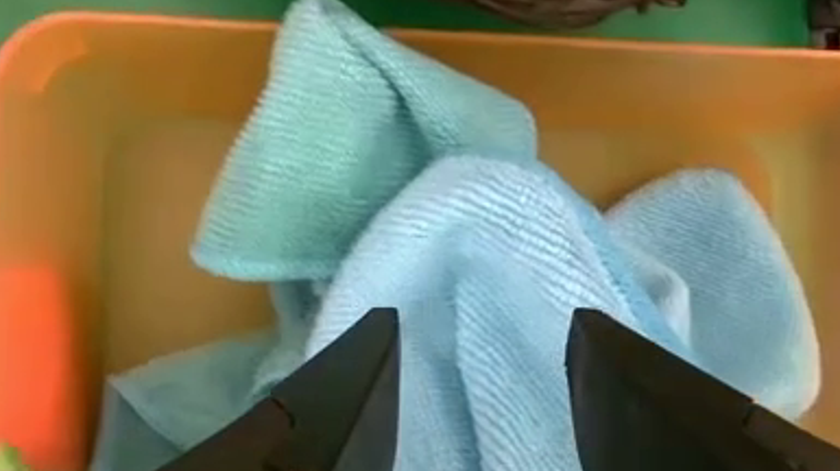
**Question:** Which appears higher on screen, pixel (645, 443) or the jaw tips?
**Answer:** the jaw tips

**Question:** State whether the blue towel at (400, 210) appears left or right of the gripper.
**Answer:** left

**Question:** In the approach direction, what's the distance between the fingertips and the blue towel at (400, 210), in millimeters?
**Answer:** 39 millimeters

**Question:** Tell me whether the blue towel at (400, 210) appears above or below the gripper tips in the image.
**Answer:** above

